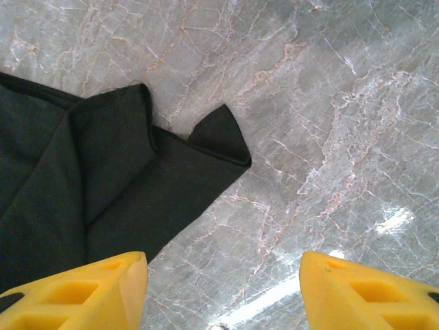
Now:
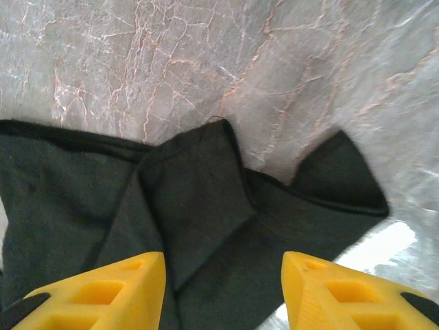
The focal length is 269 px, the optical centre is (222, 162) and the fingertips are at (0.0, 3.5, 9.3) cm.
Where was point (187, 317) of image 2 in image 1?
[93, 245]
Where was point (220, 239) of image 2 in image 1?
[127, 176]
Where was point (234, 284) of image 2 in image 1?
[133, 215]
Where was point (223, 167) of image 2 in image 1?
[138, 120]
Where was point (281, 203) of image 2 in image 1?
[175, 150]
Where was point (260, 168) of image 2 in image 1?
[168, 127]
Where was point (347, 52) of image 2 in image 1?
[232, 51]
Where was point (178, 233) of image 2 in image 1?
[95, 169]
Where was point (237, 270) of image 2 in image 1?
[137, 202]
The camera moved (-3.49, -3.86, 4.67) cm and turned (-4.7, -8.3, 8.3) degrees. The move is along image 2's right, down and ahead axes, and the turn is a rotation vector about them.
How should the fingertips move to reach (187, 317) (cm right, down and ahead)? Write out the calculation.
Same point in image 1: (93, 245)
Lens distortion: small
Corrected for the turn = (93, 245) rotated by (4.7, 8.3, -8.3) degrees = (151, 231)
Parallax in y = 231 − 317 = -86 px
Pixels from centre = 231 − 162 = 69 px
Depth = (focal length × move down − pixels from centre × move ahead) / parallax = (269 × (-3.86) − 69 × 4.67) / (-86) = (-1038.34 − 322.23) / (-86) = -1360.57 / (-86) = 15.8 cm
Right of the camera = (x − centre x) × depth / focal length = (187 − 222) × 15.8 / 269 = -2.1 cm
Down from the camera = (y − centre y) × depth / focal length = (317 − 162) × 15.8 / 269 = 9.1 cm
From the fingertips = (right, down, depth) − fingertips = (-2.1, 9.1, 15.8) − (0.0, 3.5, 9.3) = (-2.1, 5.6, 6.5) cm
Between the fingers? no
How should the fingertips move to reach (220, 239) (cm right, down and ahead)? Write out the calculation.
Same point in image 1: (127, 176)
Lens distortion: small
Corrected for the turn = (127, 176) rotated by (4.7, 8.3, -8.3) degrees = (170, 164)
Parallax in y = 164 − 239 = -75 px
Pixels from centre = 164 − 162 = 2 px
Depth = (focal length × move down − pixels from centre × move ahead) / parallax = (269 × (-3.86) − 2 × 4.67) / (-75) = (-1038.34 − 9.34) / (-75) = -1047.68 / (-75) = 14.0 cm
Right of the camera = (x − centre x) × depth / focal length = (220 − 222) × 14.0 / 269 = -0.1 cm
Down from the camera = (y − centre y) × depth / focal length = (239 − 162) × 14.0 / 269 = 4.0 cm
From the fingertips = (right, down, depth) − fingertips = (-0.1, 4.0, 14.0) − (0.0, 3.5, 9.3) = (-0.1, 0.5, 4.7) cm
Between the fingers? no
